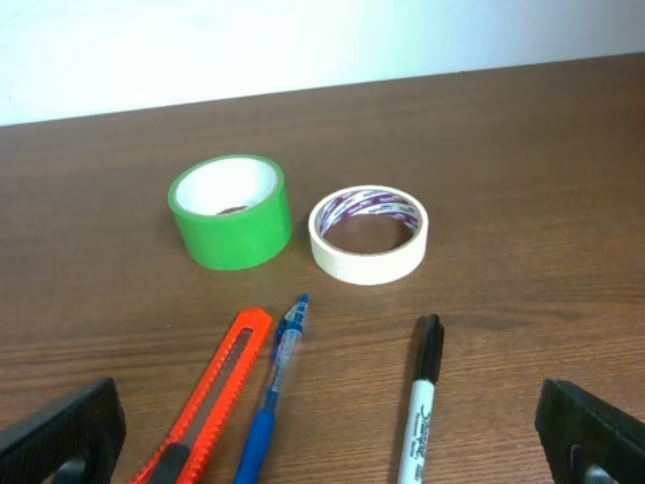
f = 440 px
How far away does the surface at column 35, row 221 sit from the point where this was shot? Round it. Don't use digits.
Answer: forty-two centimetres
How far away does the surface at column 624, row 269 sit from the point where this was shot? Round it. Don't use digits.
Answer: thirty-one centimetres
How far away does the surface at column 629, row 398 sit from the point where this was shot? Round it. Don't use digits.
Answer: twenty-four centimetres
How far away does the surface at column 401, row 367 sit from the point where this was shot? Round it. Don't use digits.
Answer: twenty-six centimetres
